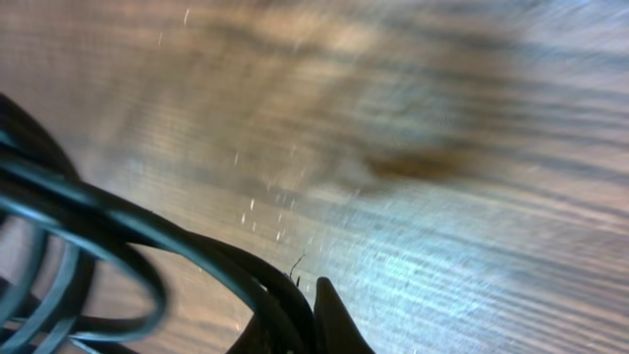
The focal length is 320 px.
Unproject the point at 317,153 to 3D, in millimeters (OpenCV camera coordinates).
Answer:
(3, -9, 129)

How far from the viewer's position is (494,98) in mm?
98

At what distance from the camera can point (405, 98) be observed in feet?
0.356

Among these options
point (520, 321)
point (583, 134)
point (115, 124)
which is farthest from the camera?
point (115, 124)

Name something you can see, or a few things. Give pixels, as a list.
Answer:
- cables (147, 241)

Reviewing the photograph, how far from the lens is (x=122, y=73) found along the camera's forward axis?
0.159m

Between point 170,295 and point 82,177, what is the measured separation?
0.094 m

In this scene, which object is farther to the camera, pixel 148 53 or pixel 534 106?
pixel 148 53

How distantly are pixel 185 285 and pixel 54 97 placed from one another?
0.136m

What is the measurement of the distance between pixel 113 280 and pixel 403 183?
0.218 meters

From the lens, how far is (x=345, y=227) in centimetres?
13.4

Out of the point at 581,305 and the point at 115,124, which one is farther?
the point at 115,124

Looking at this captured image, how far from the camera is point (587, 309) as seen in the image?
10.6 centimetres

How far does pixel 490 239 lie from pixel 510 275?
1.5cm

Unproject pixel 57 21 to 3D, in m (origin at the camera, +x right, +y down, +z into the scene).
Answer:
(-0.134, -0.081, 0.166)

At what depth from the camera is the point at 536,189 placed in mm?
101

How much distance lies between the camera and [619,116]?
0.087m

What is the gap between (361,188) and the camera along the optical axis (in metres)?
0.126
